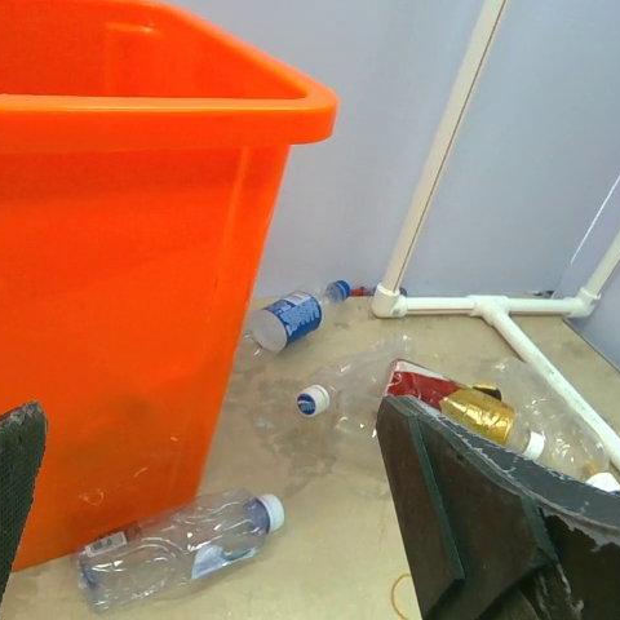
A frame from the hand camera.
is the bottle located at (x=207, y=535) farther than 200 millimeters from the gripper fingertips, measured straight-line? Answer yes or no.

Yes.

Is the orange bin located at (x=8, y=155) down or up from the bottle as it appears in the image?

Up.

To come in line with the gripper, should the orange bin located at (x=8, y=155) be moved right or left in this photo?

Right.

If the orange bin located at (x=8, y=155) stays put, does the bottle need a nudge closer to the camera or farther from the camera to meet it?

Closer.

